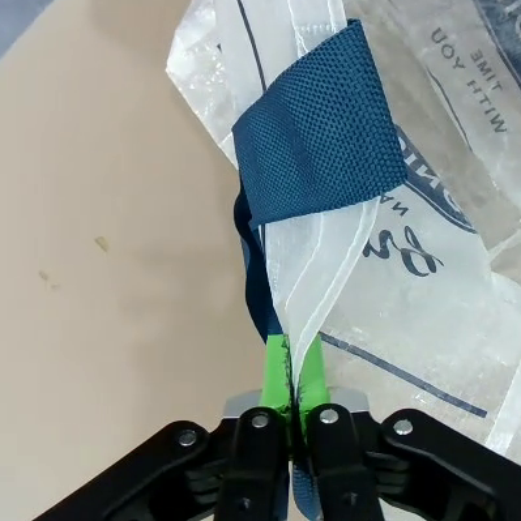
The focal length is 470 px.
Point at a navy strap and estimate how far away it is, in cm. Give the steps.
Pixel: (317, 140)
Opposite edges: (288, 68), (332, 209)
Size in pixels = sqrt((332 - 288)^2 + (209 - 68)^2) = 148 px
True size ≈ 3.7 cm
Depth = focal length * true size / size in pixels = 470 * 3.7 / 148 = 11.8 cm
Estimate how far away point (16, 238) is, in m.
0.328
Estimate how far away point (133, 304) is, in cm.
33.4
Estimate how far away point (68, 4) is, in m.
0.330
